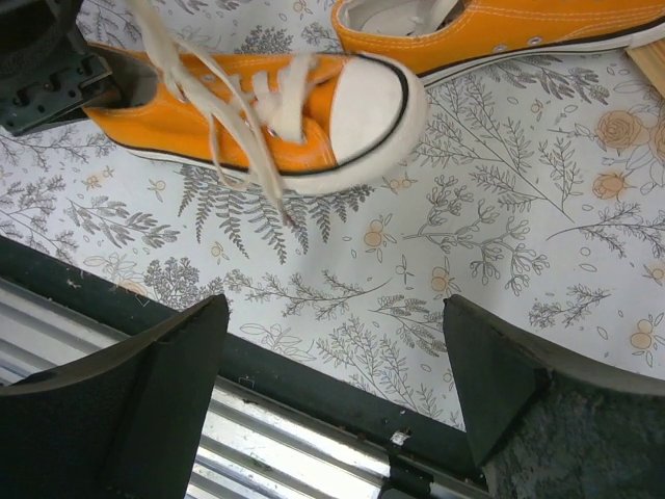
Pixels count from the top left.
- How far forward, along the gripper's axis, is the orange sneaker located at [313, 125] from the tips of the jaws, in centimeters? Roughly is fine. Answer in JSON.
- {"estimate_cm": 12}
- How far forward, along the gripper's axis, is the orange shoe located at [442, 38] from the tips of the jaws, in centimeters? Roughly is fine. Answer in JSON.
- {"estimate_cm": 17}
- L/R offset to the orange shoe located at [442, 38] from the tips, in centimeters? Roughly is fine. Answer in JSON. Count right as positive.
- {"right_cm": 6}
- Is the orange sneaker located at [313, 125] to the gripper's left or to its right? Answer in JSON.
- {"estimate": "left"}
